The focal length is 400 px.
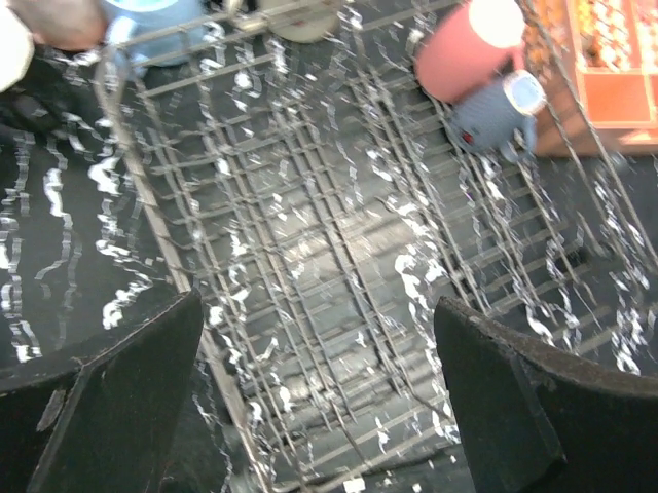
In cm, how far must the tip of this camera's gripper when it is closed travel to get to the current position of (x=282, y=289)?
29.5

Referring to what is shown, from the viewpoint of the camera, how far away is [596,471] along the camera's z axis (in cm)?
6.3

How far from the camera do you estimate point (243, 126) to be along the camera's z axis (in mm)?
458

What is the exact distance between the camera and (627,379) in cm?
7.0

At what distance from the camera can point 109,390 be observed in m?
0.084

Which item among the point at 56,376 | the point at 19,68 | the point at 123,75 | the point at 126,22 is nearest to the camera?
the point at 56,376

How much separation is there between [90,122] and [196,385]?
1.006ft

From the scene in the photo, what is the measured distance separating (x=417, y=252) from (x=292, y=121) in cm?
21.0

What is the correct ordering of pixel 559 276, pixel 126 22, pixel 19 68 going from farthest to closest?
pixel 559 276, pixel 126 22, pixel 19 68

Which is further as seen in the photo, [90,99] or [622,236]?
[622,236]

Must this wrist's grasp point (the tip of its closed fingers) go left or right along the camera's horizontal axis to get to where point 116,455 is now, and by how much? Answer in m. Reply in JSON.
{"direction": "left", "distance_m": 0.043}

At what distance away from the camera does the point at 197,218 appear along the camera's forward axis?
436mm

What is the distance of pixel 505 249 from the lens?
0.483 metres

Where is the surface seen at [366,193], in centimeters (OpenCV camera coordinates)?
(5.2, -6.4, 46.8)

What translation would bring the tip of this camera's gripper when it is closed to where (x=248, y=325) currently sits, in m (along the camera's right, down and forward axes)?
(-0.077, 0.062, 0.282)

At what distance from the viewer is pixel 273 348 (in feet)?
1.418

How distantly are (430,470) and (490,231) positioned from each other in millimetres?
283

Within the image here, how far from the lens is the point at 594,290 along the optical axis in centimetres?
49.3

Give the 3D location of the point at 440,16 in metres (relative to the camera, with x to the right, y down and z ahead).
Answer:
(0.153, -0.298, 0.511)

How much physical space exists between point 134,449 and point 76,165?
42.1 centimetres

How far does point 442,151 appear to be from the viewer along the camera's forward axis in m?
0.488

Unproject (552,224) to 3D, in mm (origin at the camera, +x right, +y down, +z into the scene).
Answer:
(287, -31, 496)

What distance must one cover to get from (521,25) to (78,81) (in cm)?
47.1

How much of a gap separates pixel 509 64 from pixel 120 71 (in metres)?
0.420

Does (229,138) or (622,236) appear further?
(622,236)

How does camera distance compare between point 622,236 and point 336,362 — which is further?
point 622,236

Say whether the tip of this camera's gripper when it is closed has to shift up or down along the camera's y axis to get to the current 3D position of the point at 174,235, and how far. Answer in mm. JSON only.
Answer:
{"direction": "up", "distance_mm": 33}
